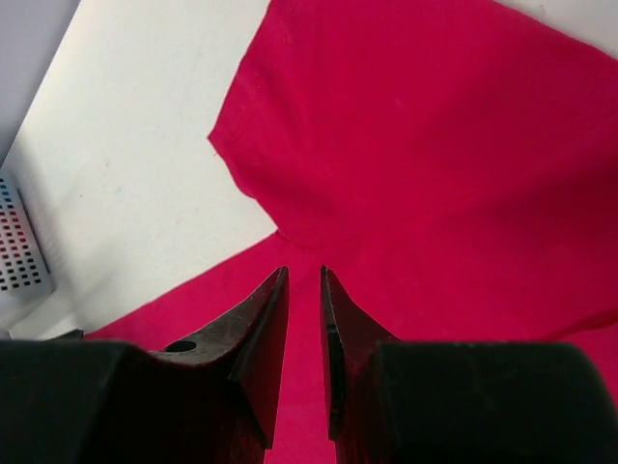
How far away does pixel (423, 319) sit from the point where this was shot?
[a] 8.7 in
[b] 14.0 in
[a] 8.7 in

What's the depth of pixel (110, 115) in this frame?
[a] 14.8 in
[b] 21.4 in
[a] 14.8 in

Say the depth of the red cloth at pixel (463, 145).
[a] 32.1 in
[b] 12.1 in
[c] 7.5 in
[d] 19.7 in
[c] 7.5 in

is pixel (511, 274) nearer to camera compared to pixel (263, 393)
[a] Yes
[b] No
[b] No

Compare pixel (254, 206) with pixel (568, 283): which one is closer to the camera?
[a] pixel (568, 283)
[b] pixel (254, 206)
[a] pixel (568, 283)

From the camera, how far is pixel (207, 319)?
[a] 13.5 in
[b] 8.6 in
[a] 13.5 in

